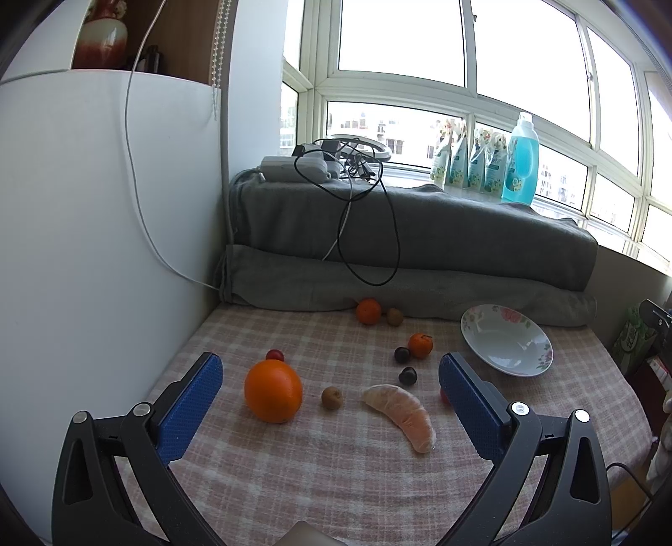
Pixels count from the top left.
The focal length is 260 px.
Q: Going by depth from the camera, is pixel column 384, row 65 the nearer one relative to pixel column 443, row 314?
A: no
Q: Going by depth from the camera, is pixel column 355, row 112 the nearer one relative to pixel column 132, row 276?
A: no
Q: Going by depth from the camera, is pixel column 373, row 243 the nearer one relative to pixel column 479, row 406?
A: no
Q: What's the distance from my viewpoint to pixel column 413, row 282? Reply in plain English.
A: The camera is 16.8 inches from pixel column 413, row 282.
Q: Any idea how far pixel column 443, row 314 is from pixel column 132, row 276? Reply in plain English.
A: Estimated: 19.0 inches.
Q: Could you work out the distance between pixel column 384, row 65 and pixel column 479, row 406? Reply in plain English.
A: About 50.9 inches apart.
